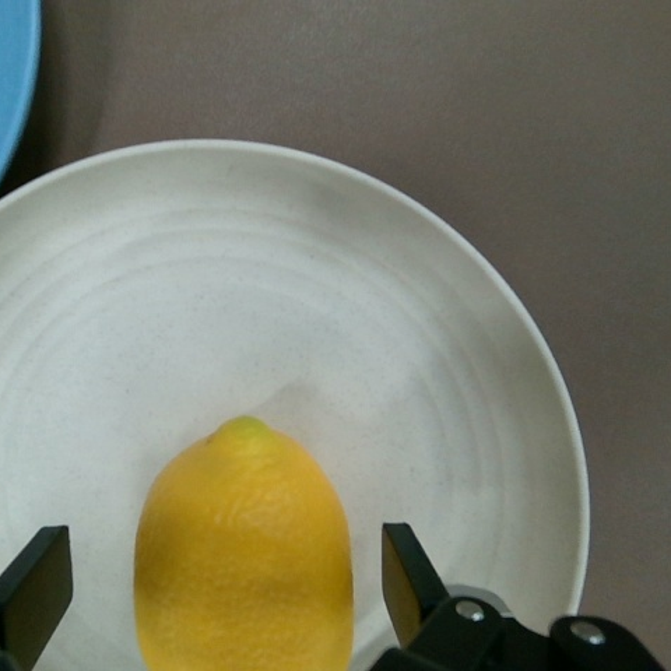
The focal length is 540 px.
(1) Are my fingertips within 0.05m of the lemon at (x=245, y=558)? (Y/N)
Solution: Y.
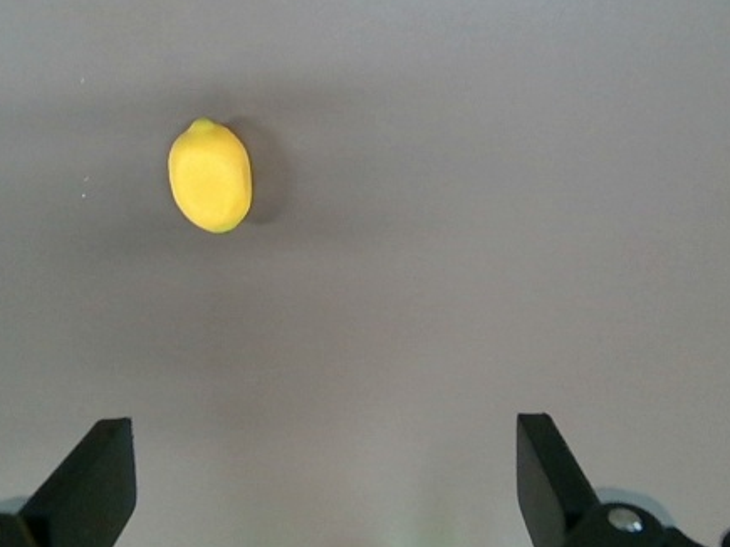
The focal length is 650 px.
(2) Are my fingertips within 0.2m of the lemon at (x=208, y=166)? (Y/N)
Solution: N.
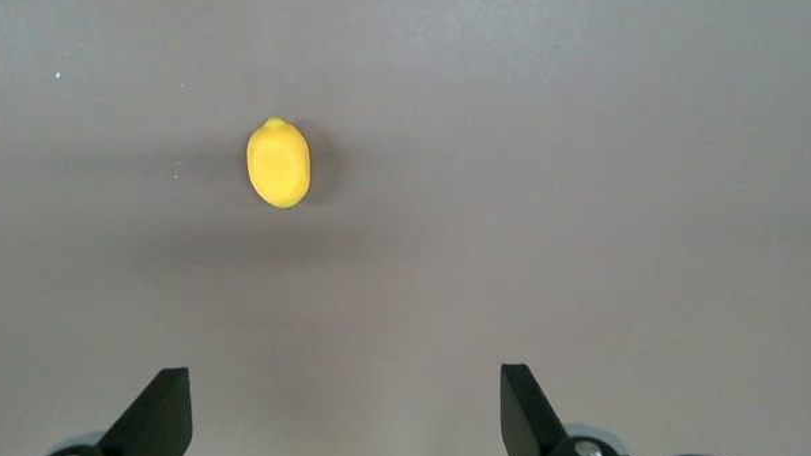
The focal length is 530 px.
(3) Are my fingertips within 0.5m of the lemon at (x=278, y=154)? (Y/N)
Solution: Y.
